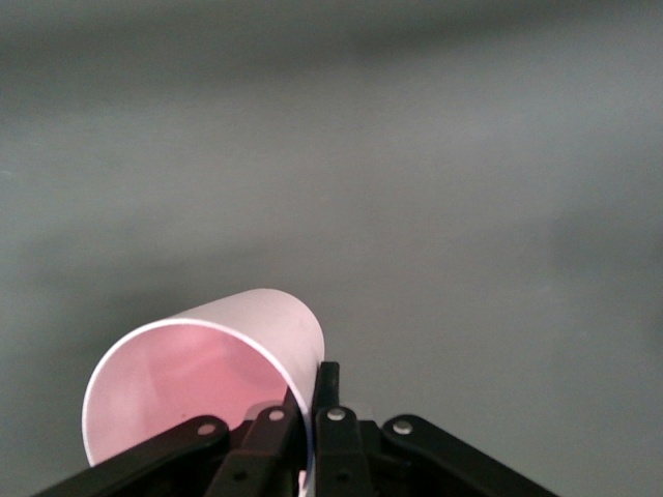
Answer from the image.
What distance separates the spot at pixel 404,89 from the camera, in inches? 17.7
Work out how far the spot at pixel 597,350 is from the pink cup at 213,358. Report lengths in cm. 53.4
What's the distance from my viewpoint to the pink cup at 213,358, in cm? 19.9
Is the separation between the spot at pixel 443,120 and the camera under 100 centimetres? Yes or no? yes
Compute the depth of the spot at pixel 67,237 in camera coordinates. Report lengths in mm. 497
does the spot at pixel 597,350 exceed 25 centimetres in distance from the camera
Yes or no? yes
